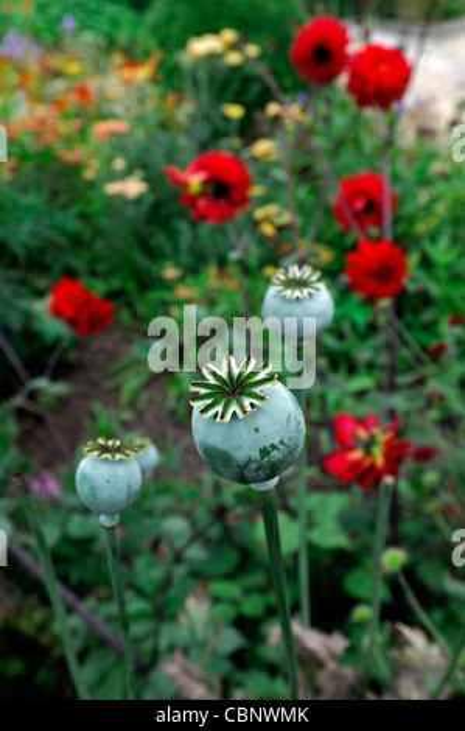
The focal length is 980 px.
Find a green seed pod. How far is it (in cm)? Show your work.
Position in the image: (246, 423)
Edge pixels: (223, 361), (274, 484)
Span in the image = √((274 - 223)² + (484 - 361)²) = 133 px
Actual span ≈ 5.6 cm
Distance = focal length · actual span / span in the image = 980 · 5.6 / 133 = 41.3 cm
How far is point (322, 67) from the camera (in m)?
0.796
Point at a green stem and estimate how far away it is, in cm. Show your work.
Position in the image: (304, 526)
Edge pixels: (300, 389), (307, 626)
Span in the image = √((307 - 300)² + (626 - 389)²) = 237 px
Actual span ≈ 14.8 cm
Distance = focal length · actual span / span in the image = 980 · 14.8 / 237 = 61.2 cm
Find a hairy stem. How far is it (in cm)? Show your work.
Position in the image: (279, 582)
Edge pixels: (266, 490), (296, 699)
Span in the image = √((296 - 266)² + (699 - 490)²) = 211 px
Actual span ≈ 9.4 cm
Distance = focal length · actual span / span in the image = 980 · 9.4 / 211 = 43.7 cm
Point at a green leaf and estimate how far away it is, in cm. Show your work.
Position in the image: (363, 585)
Edge pixels: (344, 577), (389, 598)
Span in the image = √((389 - 344)² + (598 - 577)²) = 50 px
Actual span ≈ 3.8 cm
Distance = focal length · actual span / span in the image = 980 · 3.8 / 50 = 74.5 cm
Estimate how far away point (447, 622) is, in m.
0.757
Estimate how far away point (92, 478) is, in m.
0.475
